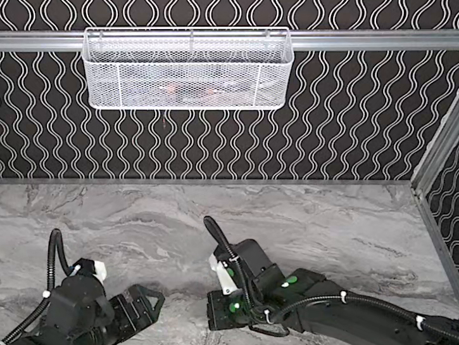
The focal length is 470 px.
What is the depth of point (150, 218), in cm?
115.0
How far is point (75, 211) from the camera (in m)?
1.16
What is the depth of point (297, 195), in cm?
120.2
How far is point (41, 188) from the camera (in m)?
1.21
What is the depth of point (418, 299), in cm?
101.1
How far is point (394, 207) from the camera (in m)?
1.18
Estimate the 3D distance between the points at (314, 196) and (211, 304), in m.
0.55
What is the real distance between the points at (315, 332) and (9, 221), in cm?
79.5
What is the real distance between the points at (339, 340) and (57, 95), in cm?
80.2
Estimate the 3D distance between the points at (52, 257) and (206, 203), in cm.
62.2
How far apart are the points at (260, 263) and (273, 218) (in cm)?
47.1
